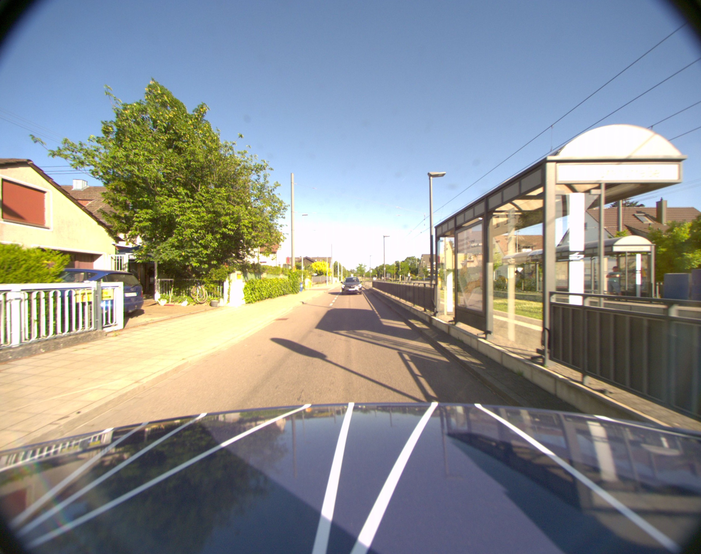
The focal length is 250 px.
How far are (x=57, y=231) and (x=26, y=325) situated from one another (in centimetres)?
743

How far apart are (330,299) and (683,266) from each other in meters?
23.9

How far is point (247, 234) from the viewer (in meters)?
10.6

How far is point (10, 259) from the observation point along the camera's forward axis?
4406 millimetres

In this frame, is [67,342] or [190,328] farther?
[190,328]

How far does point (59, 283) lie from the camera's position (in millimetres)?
5343

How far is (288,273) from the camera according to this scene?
21.1m

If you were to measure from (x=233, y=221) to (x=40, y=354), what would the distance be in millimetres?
6563

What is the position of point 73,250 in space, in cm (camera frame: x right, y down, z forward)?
(-1111, -116, 982)

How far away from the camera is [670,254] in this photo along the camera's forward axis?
17149 mm

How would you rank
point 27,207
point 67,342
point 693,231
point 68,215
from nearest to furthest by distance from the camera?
point 67,342, point 27,207, point 68,215, point 693,231

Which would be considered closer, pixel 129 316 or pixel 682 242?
pixel 129 316

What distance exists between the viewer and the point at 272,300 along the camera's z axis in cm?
1648

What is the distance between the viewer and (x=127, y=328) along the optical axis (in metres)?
7.16

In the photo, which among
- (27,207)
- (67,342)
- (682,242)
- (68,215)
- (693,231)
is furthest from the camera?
(693,231)

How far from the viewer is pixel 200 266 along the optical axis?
11.2 meters

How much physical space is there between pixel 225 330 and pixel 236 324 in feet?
3.60

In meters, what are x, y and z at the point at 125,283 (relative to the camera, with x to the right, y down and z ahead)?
(-7.08, 0.12, 7.70)

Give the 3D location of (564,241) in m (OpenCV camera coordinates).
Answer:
(28.27, -5.14, 32.75)

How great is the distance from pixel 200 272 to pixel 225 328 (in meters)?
4.67

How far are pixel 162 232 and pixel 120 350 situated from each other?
7.15 m

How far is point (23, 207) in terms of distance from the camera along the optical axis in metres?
8.29
